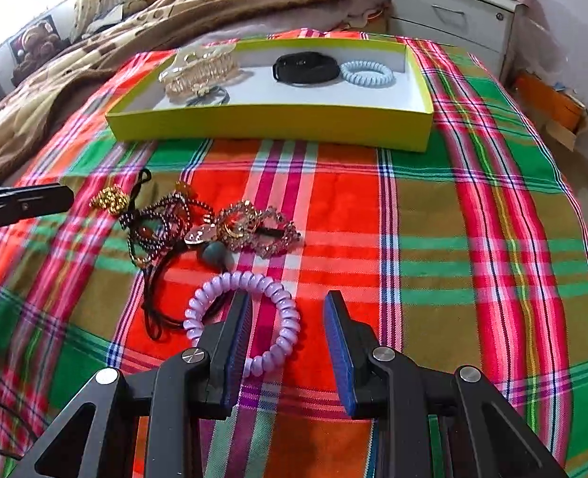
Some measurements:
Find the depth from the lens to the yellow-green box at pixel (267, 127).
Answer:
19.6 centimetres.
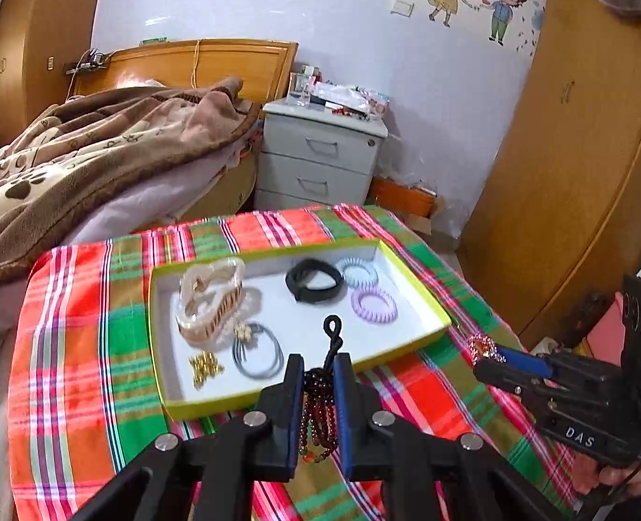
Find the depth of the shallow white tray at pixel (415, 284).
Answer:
32.4 centimetres.
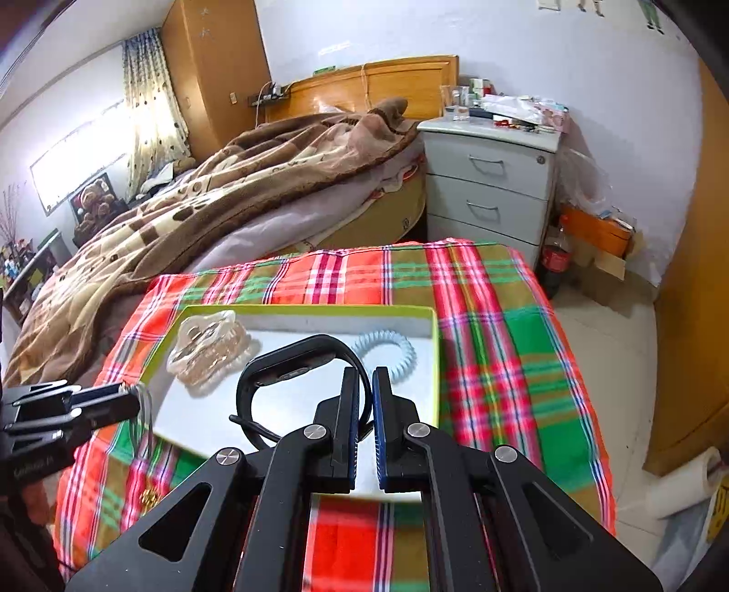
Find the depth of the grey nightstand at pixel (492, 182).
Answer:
66.6 centimetres.
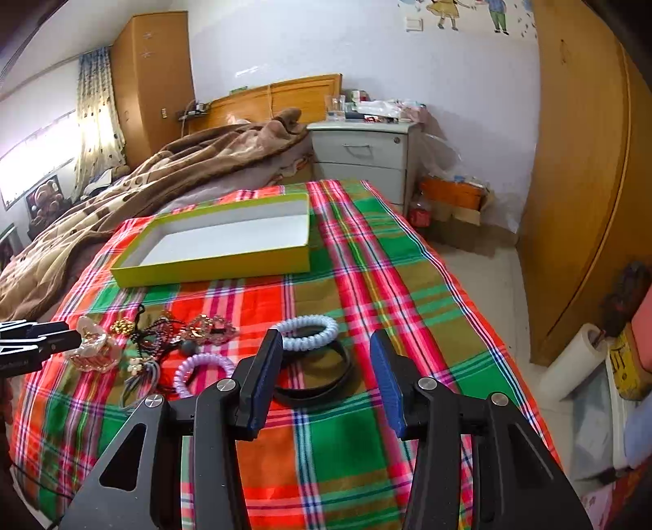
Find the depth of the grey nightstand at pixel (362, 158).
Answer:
88.0 centimetres.
